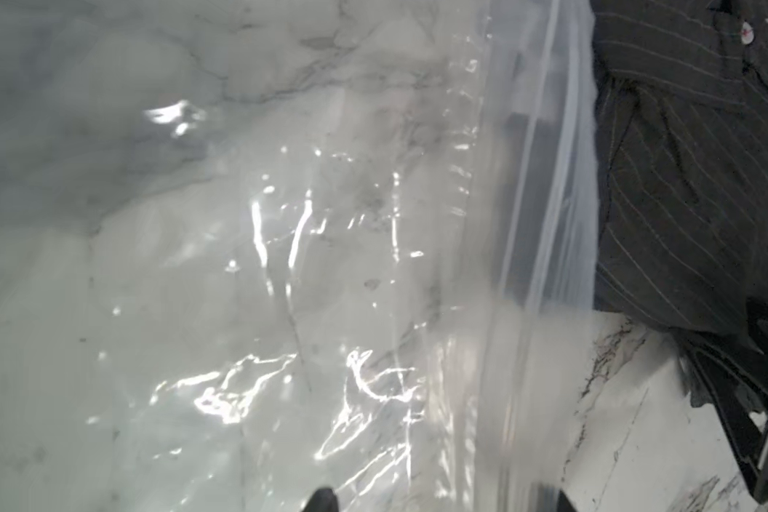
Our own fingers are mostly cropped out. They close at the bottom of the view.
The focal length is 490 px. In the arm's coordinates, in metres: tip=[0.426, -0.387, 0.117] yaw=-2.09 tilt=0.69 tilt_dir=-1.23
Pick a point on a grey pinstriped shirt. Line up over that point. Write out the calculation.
Grey pinstriped shirt: at (742, 134)
Going straight down, the gripper lands at: (301, 386)
Offset right in the picture ≈ 0.223 m
Offset up in the picture ≈ 0.107 m
Picture right, in the arm's axes = (cos(yaw), sin(yaw)) = (cos(-2.09), sin(-2.09)) = (-0.496, -0.868)
Picture up, in the arm's axes = (-sin(yaw), cos(yaw)) = (0.868, -0.496)
Move = offset right × picture right + offset up × picture up = 0.223 × (-0.496, -0.868) + 0.107 × (0.868, -0.496) = (-0.018, -0.247) m
Target = tip + move = (0.426, -0.387) + (-0.018, -0.247) = (0.408, -0.634) m
Length of the move = √((-0.018)² + (-0.247)²) = 0.248 m
Lined up before moving (within 0.02 m)? 0.248 ≥ 0.02, so no
